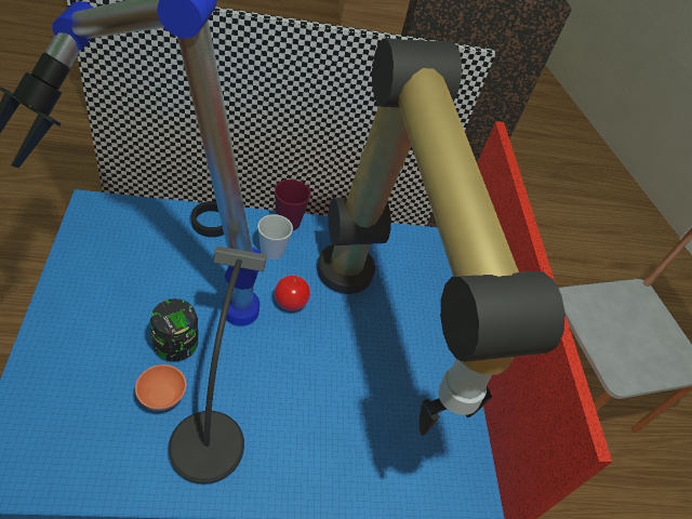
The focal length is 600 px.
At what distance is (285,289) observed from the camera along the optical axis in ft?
4.140

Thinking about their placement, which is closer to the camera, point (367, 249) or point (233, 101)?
point (367, 249)

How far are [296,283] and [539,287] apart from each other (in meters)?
0.664

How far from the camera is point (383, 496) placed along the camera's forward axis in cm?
108.2

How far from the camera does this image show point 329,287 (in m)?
1.361

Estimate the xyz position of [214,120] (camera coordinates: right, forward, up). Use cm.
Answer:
(-19.7, 89.3, 20.9)

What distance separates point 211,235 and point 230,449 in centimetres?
52.8

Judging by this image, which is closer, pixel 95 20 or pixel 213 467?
pixel 95 20

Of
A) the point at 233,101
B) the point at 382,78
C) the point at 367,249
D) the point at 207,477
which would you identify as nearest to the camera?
the point at 382,78

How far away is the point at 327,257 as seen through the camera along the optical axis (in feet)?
4.529

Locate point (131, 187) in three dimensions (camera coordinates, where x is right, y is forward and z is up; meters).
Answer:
(-0.616, 1.708, 0.206)

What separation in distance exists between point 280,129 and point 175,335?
67.8 centimetres

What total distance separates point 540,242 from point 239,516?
71.8 cm

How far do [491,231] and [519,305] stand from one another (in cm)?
10.9

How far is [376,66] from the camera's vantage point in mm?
947

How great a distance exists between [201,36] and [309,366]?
0.685m

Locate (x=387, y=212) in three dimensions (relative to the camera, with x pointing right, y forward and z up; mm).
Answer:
(87, 1242, 98)

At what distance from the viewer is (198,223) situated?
1394 millimetres

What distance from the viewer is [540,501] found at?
0.973 m

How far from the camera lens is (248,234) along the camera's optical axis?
1.095m

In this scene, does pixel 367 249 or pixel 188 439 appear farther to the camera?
pixel 367 249

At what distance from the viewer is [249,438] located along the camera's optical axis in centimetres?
110.9

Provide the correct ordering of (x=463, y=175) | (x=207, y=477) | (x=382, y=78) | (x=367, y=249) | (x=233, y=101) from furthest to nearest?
(x=233, y=101), (x=367, y=249), (x=207, y=477), (x=382, y=78), (x=463, y=175)
